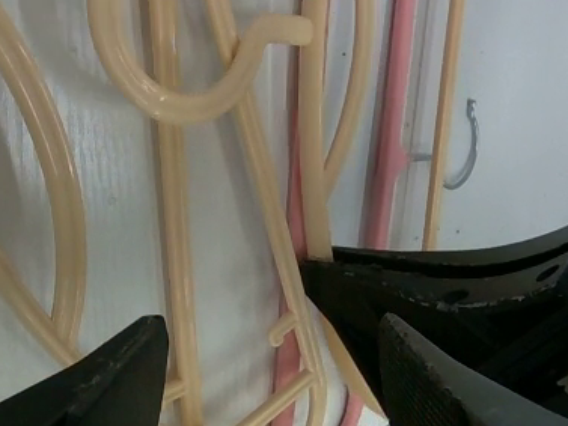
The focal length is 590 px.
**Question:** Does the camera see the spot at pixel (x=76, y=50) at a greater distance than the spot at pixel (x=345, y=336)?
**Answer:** No.

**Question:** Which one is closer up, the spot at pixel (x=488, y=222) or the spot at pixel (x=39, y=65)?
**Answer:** The spot at pixel (x=39, y=65) is closer.

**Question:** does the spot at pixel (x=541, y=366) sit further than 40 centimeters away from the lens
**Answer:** No.

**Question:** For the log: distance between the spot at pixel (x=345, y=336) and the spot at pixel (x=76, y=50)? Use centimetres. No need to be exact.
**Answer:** roughly 15 centimeters

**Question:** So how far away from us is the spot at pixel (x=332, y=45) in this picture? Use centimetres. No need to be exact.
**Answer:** It's roughly 26 centimeters from the lens.

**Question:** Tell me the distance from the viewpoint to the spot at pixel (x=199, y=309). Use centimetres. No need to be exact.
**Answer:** Its depth is about 24 centimeters.

